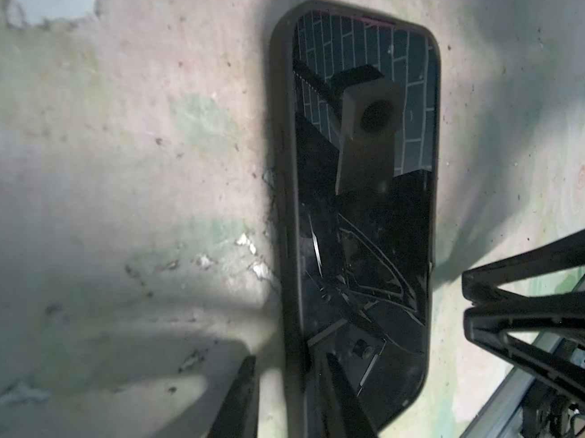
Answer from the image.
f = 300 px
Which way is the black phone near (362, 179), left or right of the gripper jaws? right
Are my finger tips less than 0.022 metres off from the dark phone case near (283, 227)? no
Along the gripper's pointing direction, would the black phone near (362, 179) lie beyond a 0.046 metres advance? no
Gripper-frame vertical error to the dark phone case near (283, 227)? up: 0.037 metres
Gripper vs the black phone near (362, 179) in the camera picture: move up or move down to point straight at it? up
